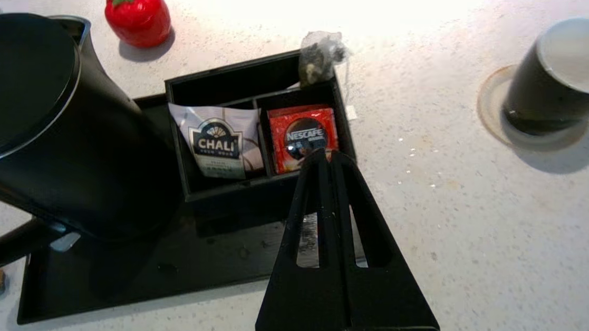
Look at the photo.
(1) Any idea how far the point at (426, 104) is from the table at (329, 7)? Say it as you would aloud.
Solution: seven inches
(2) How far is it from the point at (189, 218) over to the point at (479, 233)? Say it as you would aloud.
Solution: twelve inches
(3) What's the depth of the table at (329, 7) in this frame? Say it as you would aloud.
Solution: eighteen inches
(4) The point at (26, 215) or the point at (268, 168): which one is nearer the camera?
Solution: the point at (268, 168)
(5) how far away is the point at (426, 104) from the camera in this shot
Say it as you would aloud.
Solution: sixteen inches
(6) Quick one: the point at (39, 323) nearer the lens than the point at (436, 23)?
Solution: yep
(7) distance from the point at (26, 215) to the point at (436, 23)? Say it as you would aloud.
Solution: twenty-two inches
